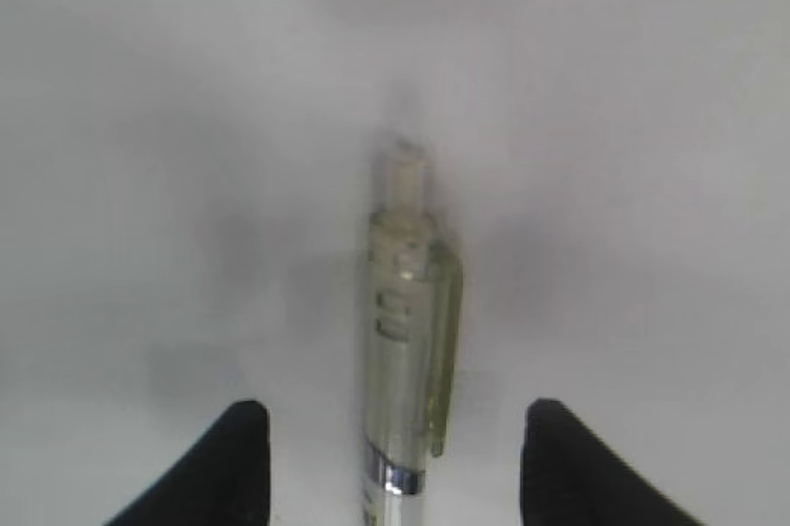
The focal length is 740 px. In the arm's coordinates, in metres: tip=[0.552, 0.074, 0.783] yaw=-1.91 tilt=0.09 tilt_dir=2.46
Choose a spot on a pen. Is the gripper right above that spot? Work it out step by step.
Pen: at (404, 422)
Going straight down, the gripper lands at: (396, 423)
Gap right in the image ≈ 0.001 m
Gap up in the image ≈ 0.000 m
Image right, in the arm's axes = (cos(yaw), sin(yaw)) = (cos(-1.91), sin(-1.91)) = (-0.333, -0.943)
Image up, in the arm's axes = (-sin(yaw), cos(yaw)) = (0.943, -0.333)
Move = gap right * image right + gap up * image up = 0.001 * (-0.333, -0.943) + 0.000 * (0.943, -0.333) = (0.000, -0.001) m
New position = tip + move = (0.552, 0.074) + (0.000, -0.001) = (0.552, 0.073) m
Distance to move = sqrt(0.000^2 + (-0.001)^2) = 0.001 m
Lined up (within 0.02 m)? 0.001 < 0.02, so yes
